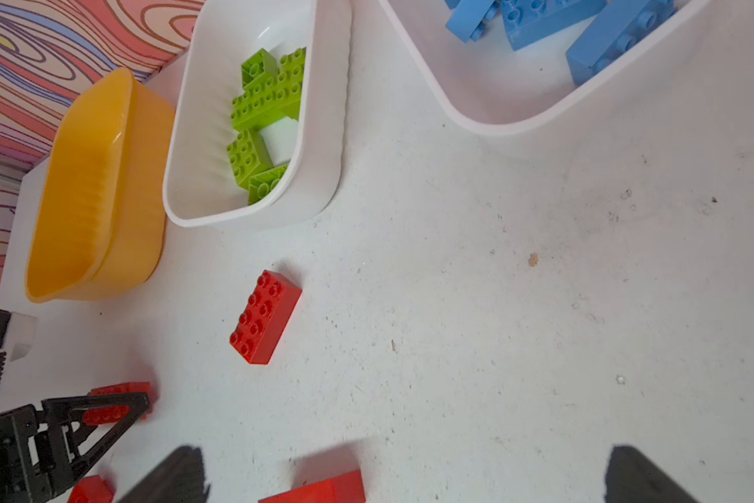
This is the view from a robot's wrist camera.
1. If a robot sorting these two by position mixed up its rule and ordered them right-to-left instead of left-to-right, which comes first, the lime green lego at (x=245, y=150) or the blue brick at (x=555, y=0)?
the blue brick
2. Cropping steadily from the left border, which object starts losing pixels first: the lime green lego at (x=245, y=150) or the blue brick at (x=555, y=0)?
the lime green lego
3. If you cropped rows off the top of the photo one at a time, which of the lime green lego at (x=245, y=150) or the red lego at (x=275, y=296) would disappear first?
the lime green lego
